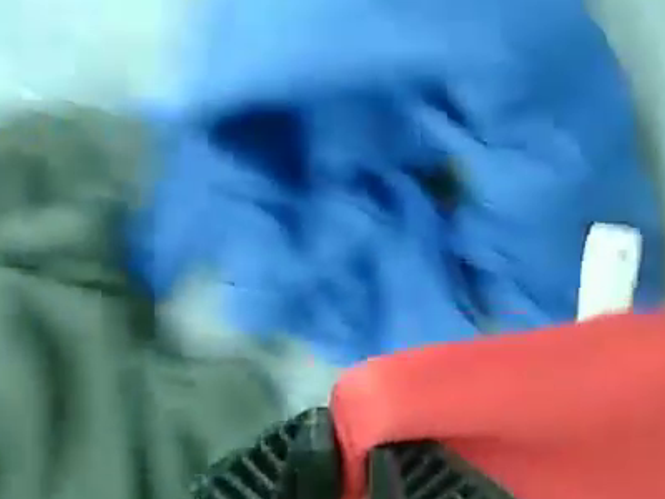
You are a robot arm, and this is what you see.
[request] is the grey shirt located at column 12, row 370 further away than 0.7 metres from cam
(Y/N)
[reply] N
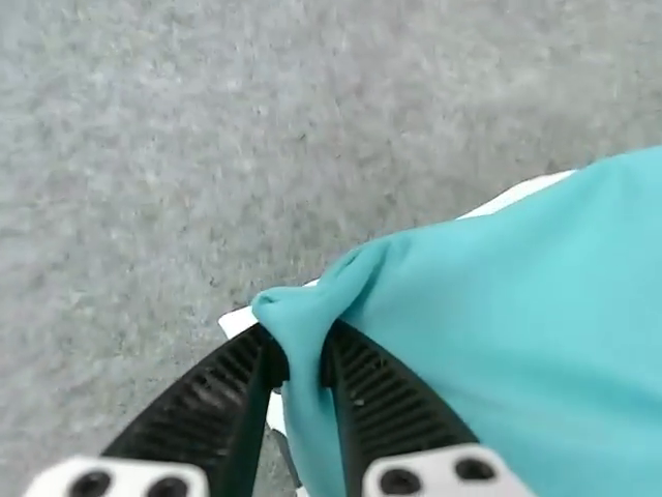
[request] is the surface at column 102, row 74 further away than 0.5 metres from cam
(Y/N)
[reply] N
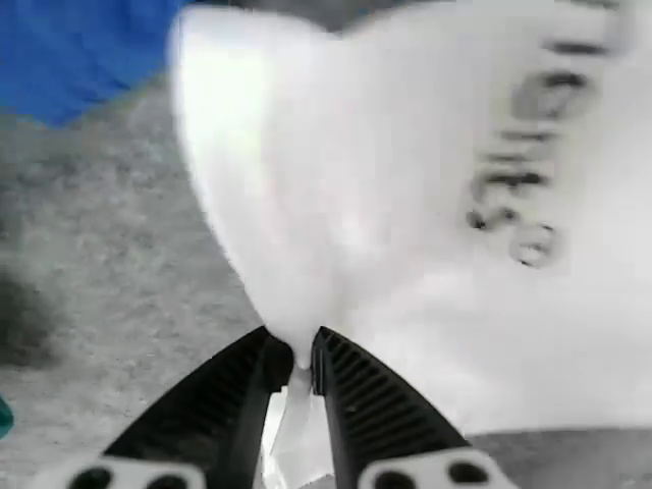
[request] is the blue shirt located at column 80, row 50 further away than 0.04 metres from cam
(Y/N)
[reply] Y
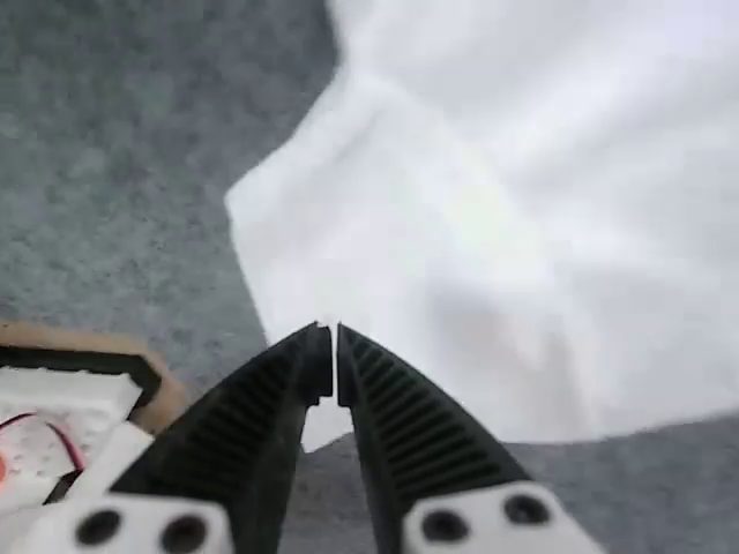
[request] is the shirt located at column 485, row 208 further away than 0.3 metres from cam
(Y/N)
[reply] N
